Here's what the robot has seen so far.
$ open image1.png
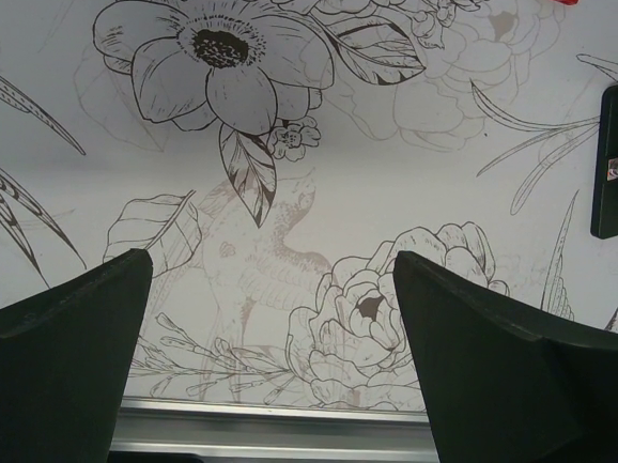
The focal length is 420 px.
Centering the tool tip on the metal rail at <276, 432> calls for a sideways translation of 0.6 centimeters to the right.
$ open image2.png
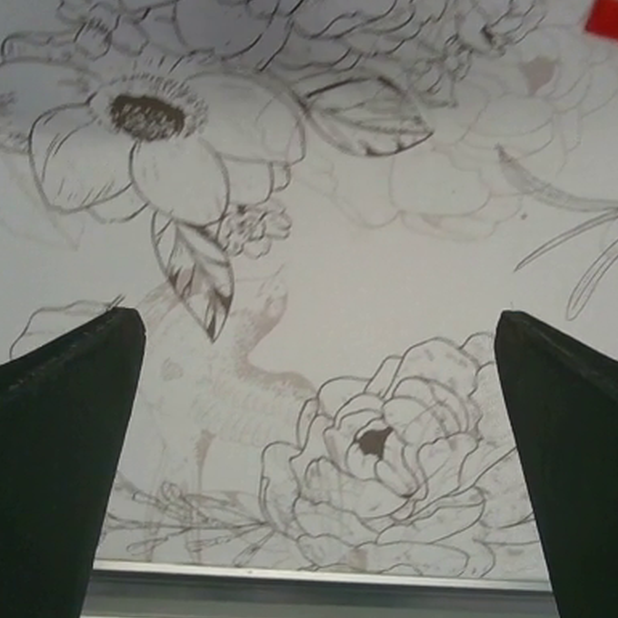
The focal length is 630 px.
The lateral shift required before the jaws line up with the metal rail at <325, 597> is 0.6 centimeters to the right.
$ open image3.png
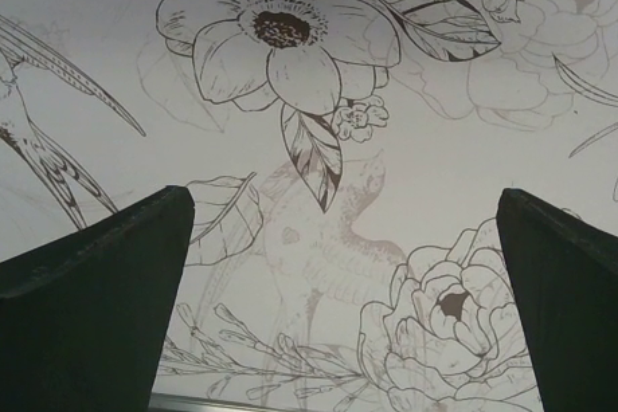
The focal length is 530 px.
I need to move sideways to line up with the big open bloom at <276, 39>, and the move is 2.4 centimeters to the left.
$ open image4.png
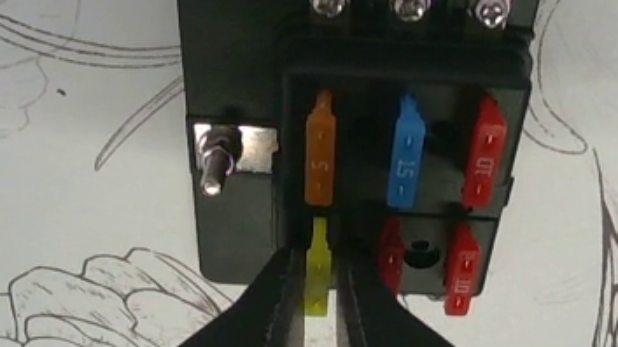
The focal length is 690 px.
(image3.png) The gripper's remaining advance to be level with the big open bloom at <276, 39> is 8.9 centimeters.
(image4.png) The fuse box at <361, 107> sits 13.0 centimeters from the camera.
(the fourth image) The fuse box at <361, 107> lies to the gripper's right.
